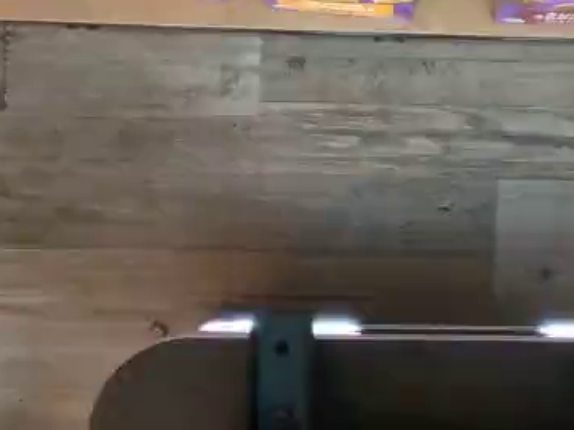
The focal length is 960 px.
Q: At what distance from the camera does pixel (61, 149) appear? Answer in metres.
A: 1.042 metres.
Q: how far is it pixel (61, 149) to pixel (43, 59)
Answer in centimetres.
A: 9.5 centimetres.
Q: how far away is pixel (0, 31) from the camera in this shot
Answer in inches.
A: 41.2 inches.
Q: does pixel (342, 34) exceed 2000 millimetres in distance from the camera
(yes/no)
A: No.
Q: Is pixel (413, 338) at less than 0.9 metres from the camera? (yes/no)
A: Yes.
